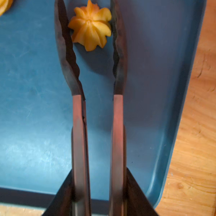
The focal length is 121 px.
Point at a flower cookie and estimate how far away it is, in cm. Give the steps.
Location: (90, 25)
Endpoints: (72, 17), (110, 36)
Span in the image = √((110 - 72)² + (36 - 17)²) = 42 px
True span ≈ 3.9 cm
Distance = focal length · true span / span in the image = 121 · 3.9 / 42 = 11.2 cm
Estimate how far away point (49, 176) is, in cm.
14.5
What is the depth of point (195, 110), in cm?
15.2
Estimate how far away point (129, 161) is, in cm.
14.9
